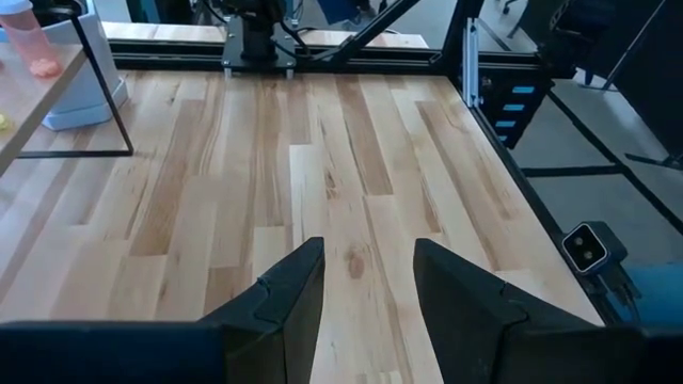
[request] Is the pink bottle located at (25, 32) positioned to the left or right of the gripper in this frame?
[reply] Left.
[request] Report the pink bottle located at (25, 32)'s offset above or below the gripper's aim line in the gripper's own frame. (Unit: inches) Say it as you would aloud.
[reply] Up: three inches.
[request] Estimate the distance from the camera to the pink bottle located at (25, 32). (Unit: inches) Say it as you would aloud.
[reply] Eleven inches.
